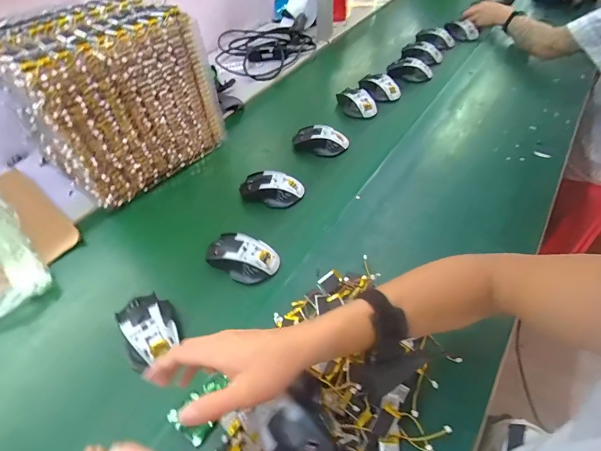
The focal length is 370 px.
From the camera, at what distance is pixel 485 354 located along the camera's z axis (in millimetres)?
443

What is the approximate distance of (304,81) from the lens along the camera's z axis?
1.080 m

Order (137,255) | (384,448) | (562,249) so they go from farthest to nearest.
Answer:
(562,249) > (137,255) > (384,448)

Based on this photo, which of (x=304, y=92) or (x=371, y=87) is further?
(x=304, y=92)

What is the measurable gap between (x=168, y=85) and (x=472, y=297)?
603 millimetres

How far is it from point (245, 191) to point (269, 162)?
0.458 ft

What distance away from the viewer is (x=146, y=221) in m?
0.707

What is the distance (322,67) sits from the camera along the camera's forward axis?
1.127 meters

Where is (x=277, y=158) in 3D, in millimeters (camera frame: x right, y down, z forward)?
(-50, -145, 793)

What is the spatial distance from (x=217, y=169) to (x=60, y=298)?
0.374 metres

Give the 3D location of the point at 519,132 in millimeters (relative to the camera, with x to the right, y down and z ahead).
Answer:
(471, -200, 789)

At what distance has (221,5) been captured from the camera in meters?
1.294

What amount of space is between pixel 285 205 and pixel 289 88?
53.7 cm

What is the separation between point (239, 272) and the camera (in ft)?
1.827

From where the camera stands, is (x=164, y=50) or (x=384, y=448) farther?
(x=164, y=50)

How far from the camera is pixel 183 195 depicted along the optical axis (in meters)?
0.743

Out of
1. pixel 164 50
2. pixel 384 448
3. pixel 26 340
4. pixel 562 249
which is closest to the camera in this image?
pixel 384 448

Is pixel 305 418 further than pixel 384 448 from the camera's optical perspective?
No

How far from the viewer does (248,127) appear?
837 mm

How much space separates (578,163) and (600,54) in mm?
307

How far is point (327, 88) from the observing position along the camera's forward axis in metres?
1.127

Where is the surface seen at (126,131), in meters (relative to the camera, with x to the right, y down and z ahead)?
(-0.304, -0.165, 0.640)

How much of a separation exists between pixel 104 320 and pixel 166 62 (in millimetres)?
438
